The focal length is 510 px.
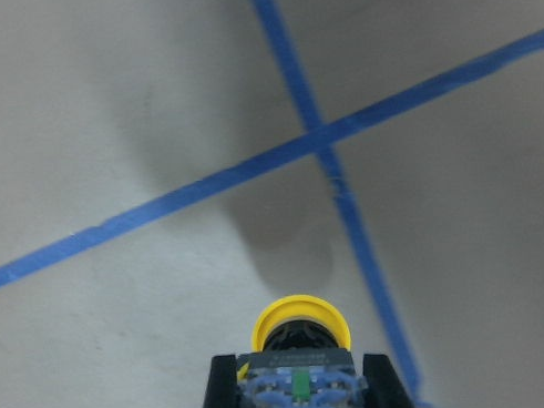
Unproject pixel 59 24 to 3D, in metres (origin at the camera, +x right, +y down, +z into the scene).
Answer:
(-0.093, -0.078, 0.222)

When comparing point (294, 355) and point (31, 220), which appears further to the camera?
point (31, 220)

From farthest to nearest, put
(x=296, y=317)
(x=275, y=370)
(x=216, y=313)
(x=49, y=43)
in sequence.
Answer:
(x=216, y=313), (x=49, y=43), (x=296, y=317), (x=275, y=370)

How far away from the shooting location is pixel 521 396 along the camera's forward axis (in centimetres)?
26.5

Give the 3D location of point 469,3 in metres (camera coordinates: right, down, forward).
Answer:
(0.087, -0.088, 0.229)

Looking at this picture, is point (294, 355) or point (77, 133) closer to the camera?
point (294, 355)

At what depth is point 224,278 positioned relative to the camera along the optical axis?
0.246 m

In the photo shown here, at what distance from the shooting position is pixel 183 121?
23.2cm

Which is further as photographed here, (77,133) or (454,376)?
(454,376)

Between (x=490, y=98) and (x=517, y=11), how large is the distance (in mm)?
39

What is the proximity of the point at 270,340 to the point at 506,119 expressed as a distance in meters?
0.149

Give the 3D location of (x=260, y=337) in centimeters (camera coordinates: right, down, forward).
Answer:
(-0.4, 5.2, 19.9)

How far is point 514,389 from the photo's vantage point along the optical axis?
264mm

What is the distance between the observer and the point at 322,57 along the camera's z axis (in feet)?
0.754

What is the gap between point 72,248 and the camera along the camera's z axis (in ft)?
0.786

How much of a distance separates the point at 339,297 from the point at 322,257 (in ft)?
0.072

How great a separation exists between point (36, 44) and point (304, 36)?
0.118 metres

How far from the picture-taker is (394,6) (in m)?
0.227

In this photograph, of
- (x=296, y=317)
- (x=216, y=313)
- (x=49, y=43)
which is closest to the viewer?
(x=296, y=317)

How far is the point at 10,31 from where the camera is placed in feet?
0.726

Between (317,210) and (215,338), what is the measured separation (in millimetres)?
80

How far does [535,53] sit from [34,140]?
0.230 m

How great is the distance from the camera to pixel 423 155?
0.787 feet
